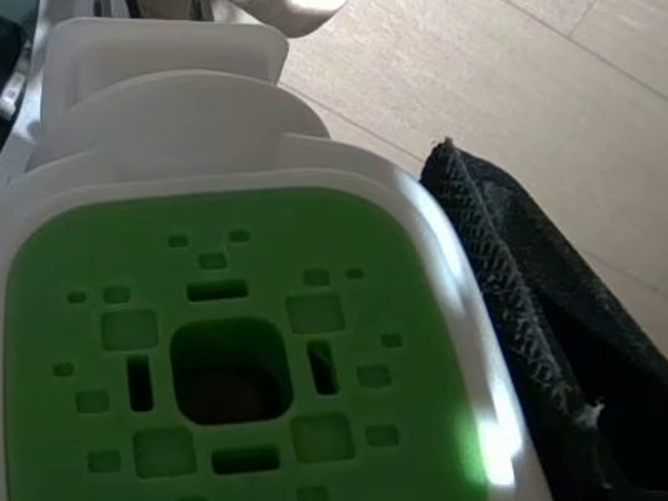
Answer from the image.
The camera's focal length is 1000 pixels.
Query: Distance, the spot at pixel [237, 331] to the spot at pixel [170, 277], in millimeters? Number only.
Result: 7
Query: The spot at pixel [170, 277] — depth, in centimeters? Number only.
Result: 8.6
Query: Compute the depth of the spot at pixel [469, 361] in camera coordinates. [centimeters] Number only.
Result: 8.8
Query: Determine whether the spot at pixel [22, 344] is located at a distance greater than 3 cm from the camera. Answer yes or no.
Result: yes
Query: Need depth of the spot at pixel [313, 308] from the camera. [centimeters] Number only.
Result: 8.7
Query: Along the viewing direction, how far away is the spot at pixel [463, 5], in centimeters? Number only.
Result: 115.7
